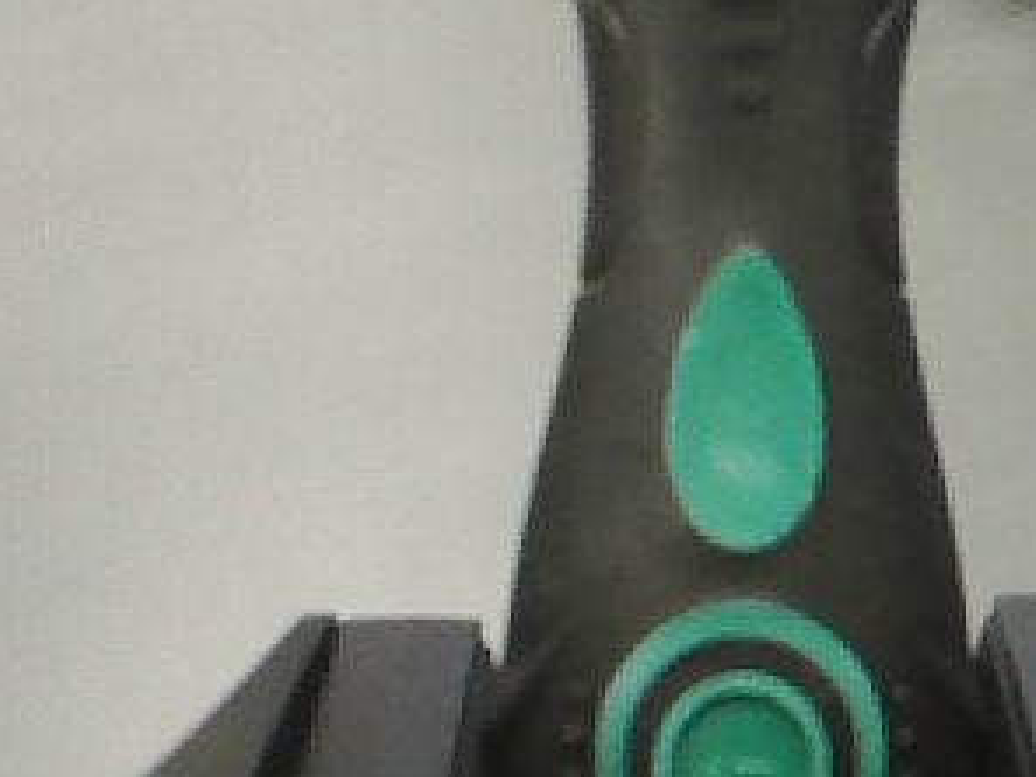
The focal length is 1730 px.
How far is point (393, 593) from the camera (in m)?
1.457
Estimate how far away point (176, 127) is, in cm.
191.4
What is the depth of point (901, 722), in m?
0.103
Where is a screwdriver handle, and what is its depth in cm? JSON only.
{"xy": [733, 729], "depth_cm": 10.0}
